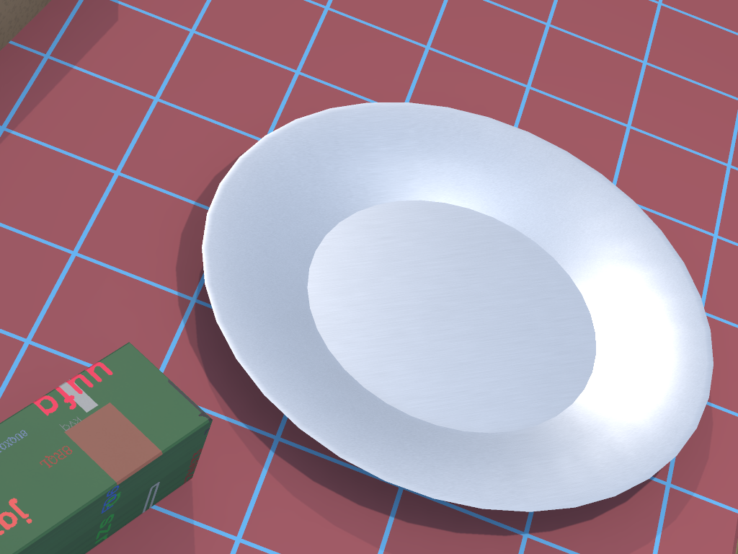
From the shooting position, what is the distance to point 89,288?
79.9cm

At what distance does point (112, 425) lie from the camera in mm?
710

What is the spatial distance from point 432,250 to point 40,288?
0.563ft

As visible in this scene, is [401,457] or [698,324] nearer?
[401,457]

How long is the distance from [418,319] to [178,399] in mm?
141

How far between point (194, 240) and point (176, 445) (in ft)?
0.460

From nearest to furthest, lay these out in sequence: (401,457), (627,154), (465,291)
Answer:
(401,457), (465,291), (627,154)

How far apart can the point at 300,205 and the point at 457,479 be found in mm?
149

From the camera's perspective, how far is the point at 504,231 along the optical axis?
34.68 inches

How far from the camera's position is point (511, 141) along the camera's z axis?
90.3 centimetres

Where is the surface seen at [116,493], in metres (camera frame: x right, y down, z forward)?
(-0.088, 0.075, 0.699)

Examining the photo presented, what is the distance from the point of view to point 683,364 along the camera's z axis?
840mm

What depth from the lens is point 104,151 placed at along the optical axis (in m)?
0.852

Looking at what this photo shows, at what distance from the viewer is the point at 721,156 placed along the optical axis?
962mm

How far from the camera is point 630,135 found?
95.4 centimetres

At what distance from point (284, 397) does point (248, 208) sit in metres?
0.100

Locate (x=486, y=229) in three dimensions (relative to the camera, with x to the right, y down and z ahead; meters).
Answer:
(0.051, -0.021, 0.878)

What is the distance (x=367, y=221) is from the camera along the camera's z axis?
862 mm

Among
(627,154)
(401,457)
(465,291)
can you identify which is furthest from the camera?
(627,154)

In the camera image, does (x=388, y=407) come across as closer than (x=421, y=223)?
Yes

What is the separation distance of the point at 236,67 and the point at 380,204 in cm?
9.9

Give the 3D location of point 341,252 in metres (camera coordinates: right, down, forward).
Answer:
(-0.011, -0.010, 0.845)

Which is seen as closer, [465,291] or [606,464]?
[606,464]
